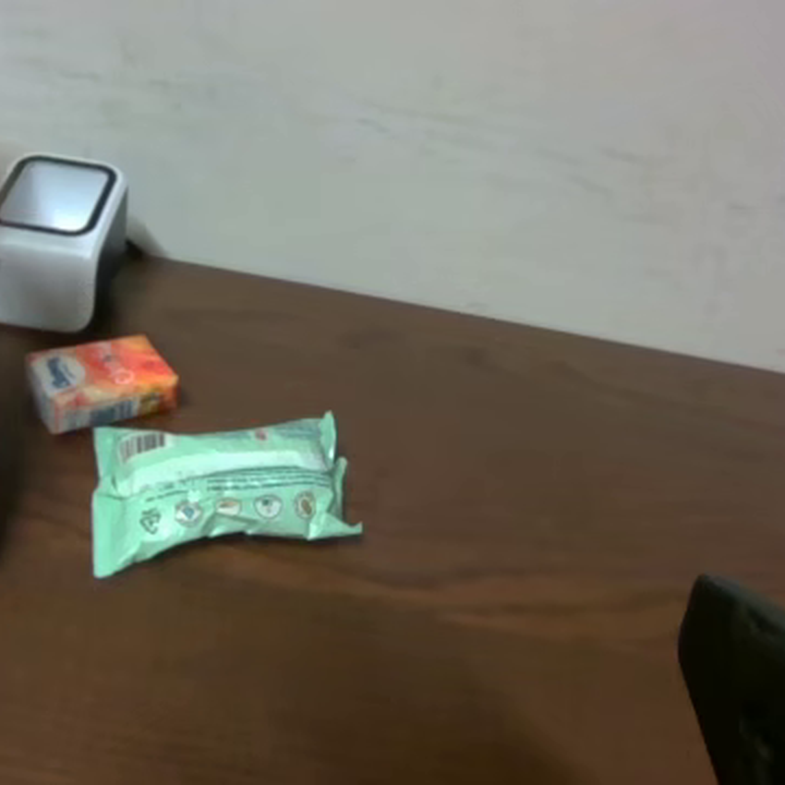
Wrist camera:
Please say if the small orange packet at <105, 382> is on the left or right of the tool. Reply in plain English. Left.
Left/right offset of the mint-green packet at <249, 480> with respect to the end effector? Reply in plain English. For the mint-green packet at <249, 480>: 3.1 centimeters to the left.
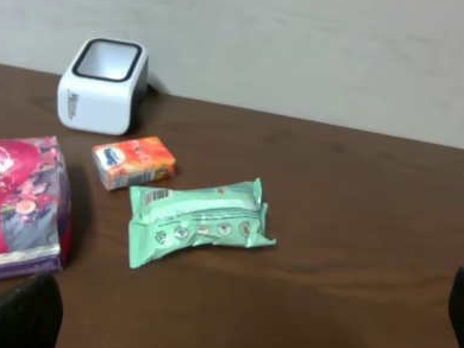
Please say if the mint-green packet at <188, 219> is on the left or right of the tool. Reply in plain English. Left.
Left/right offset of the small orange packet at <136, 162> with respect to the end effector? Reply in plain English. For the small orange packet at <136, 162>: 11.7 centimeters to the left.
